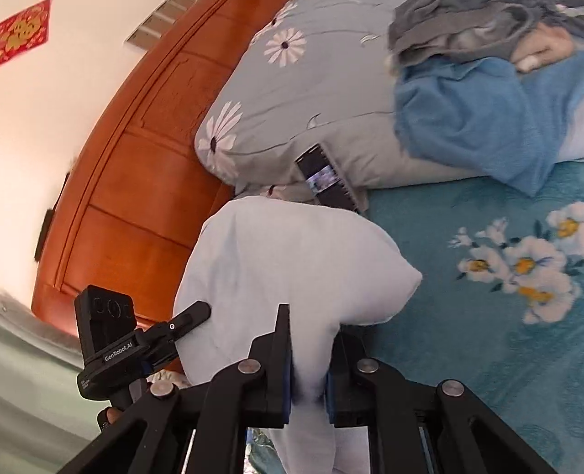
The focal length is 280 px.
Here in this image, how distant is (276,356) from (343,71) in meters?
0.608

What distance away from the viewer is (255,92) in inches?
24.46

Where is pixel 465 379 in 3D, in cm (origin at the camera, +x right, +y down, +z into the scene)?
(17.7, 14.8, 22.1)

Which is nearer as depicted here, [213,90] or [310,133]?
[310,133]

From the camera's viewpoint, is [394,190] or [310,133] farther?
[310,133]

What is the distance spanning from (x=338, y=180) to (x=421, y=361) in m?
0.307

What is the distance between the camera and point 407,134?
34.8cm

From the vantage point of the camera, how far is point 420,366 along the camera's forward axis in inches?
10.73

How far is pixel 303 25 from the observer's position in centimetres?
65.3

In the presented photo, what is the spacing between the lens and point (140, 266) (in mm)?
752

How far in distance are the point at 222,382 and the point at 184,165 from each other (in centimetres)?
83.8

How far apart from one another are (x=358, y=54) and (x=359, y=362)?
660mm

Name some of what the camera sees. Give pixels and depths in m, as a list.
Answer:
- teal floral blanket [532, 315]: 0.191 m
- wooden headboard [135, 182]: 0.740 m

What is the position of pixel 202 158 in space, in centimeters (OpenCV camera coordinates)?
(-25.8, -22.4, 75.8)

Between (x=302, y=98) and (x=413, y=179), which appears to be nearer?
(x=413, y=179)

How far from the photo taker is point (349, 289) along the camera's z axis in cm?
9.8

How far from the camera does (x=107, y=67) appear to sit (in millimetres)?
811

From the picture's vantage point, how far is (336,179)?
45.8 centimetres
